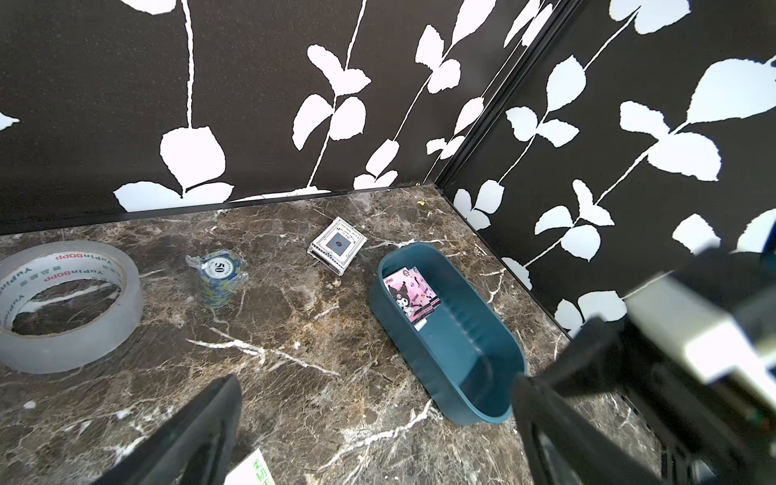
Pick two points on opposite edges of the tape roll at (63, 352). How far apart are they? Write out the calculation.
Physical size ~ 10.7 cm
Opposite edges: (71, 241), (71, 369)
Apparent size = 369 - 241 = 128 px
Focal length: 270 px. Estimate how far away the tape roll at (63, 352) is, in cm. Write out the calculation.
Depth = focal length * physical size / apparent size = 270 * 10.7 / 128 = 22.6 cm
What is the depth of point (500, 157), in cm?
74.0
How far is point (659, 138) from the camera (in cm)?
52.7
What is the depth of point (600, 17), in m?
0.55
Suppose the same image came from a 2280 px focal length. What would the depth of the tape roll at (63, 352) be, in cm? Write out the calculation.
Depth = focal length * physical size / apparent size = 2280 * 10.7 / 128 = 190.6 cm
